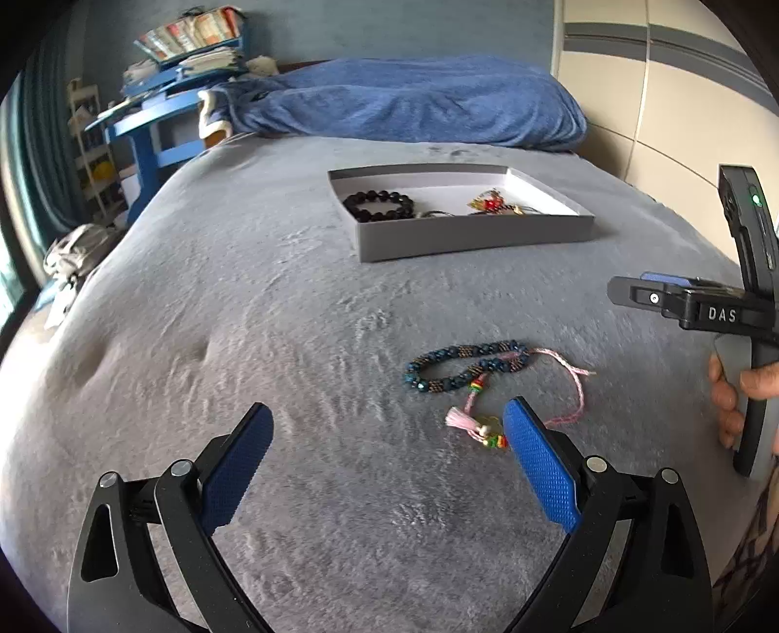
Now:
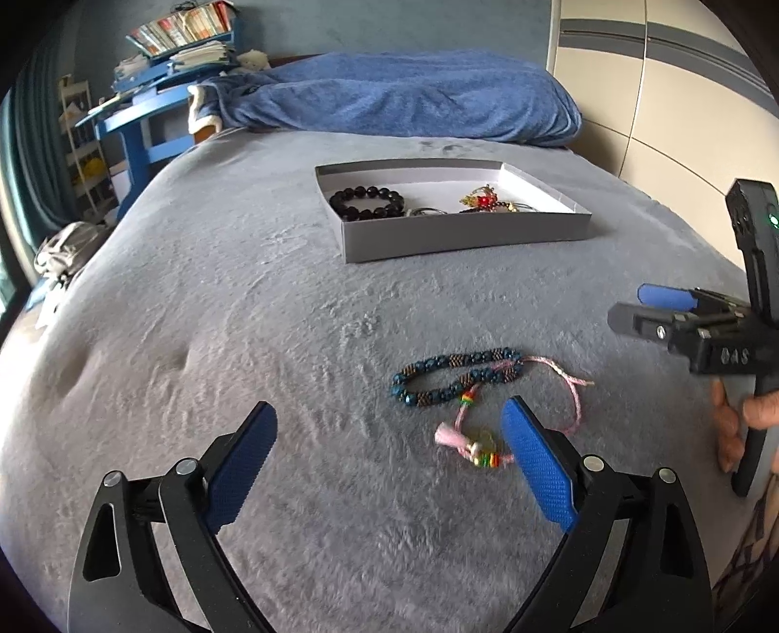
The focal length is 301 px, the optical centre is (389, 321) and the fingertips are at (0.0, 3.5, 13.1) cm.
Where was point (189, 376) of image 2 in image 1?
[209, 366]
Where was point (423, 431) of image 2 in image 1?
[435, 415]
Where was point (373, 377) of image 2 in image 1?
[387, 366]
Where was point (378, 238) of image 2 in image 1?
[390, 239]
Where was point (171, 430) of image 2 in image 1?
[191, 416]
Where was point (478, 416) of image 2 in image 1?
[486, 402]
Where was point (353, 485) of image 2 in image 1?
[369, 465]
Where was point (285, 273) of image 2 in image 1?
[301, 272]
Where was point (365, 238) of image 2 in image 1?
[378, 239]
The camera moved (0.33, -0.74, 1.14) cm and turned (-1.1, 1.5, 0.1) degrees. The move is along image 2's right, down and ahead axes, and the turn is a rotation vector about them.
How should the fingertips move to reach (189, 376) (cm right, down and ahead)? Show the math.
Match in image 1: (209, 366)
Lens distortion: too large to triangulate
Depth by eye ≈ 15.1 cm
Right of the camera ≈ -12.2 cm
Down from the camera ≈ 3.3 cm
Offset = (right, down, depth) − fingertips = (-12.2, 3.3, 15.1) − (0.0, 3.5, 13.1) = (-12.2, -0.2, 2.0) cm
Would the fingertips close on that exact spot? no
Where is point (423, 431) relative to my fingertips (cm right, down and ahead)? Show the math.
Match in image 1: (435, 415)
Lens distortion: small
Without the rotation = (435, 415) rotated by (1.1, -1.5, -0.1) degrees = (427, 408)
Disparity in y = 408 − 431 = -23 px
Pixels from centre = 408 − 321 = 87 px
Depth = (focal length × move down − pixels from centre × move ahead) ÷ disparity = (301 × (-0.74) − 87 × 1.14) ÷ (-23) = (-222.74 − 99.18) ÷ (-23) = -321.92 ÷ (-23) = 14.0 cm
Right of the camera ≈ 1.7 cm
Down from the camera ≈ 5.4 cm
Offset = (right, down, depth) − fingertips = (1.7, 5.4, 14.0) − (0.0, 3.5, 13.1) = (1.7, 1.9, 0.9) cm
Would the fingertips close on that exact spot? no
